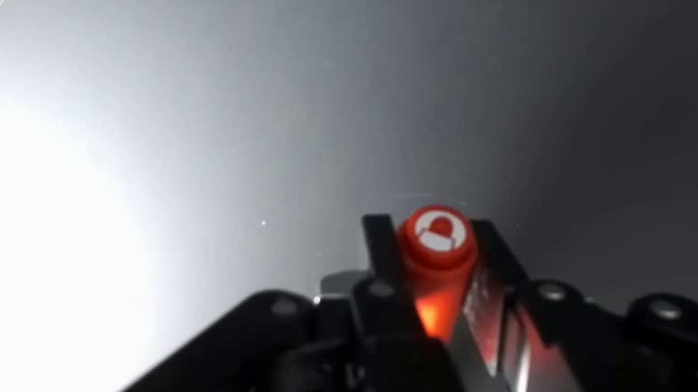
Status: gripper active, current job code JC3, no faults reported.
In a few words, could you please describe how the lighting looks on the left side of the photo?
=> Very bright and overexposed
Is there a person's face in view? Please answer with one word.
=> No
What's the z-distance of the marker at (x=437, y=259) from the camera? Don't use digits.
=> One hundred fifty-three millimetres.
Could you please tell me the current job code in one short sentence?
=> The current job code is JC3.
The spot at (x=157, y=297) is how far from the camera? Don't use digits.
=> Two hundred fifty-five millimetres.
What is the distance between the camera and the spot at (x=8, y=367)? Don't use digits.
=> Two hundred seventy-five millimetres.
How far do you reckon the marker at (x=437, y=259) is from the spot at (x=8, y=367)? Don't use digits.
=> Two hundred eleven millimetres.
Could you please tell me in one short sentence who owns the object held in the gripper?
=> I'm sorry, but the photo can't tell me who owns it.
